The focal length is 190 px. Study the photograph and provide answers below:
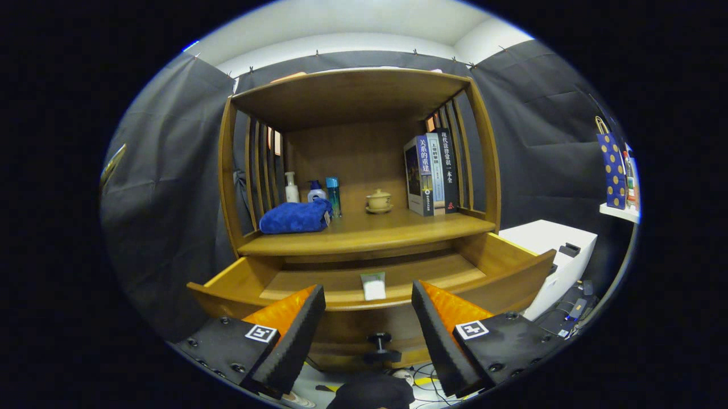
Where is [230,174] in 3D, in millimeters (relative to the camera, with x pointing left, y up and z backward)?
(310, 96, -324)

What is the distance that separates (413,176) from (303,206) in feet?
1.173

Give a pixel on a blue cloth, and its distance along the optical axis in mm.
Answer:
(296,217), 439 mm

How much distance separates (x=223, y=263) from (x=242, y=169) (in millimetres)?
702

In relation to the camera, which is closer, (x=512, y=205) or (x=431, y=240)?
(x=431, y=240)

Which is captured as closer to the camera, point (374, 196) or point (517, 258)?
point (517, 258)

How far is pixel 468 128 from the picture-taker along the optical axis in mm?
1005

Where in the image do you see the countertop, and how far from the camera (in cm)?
(392,225), 45.3 cm

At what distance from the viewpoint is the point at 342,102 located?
17.70 inches

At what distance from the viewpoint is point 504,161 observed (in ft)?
3.601

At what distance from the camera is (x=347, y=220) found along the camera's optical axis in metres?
0.559

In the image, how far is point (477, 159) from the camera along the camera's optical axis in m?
1.022

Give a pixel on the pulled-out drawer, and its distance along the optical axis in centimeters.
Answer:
(512,284), 17.2 centimeters

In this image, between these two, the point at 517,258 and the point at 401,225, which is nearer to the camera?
the point at 517,258

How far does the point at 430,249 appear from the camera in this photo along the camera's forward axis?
1.764 ft

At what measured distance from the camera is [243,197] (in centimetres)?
102.8

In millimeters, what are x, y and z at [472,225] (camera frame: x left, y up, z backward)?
(-232, -33, -371)

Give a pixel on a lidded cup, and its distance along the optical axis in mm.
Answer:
(379, 200), 608 mm

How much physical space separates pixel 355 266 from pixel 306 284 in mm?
146

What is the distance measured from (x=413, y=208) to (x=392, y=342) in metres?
0.500

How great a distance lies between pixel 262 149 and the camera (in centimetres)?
47.8
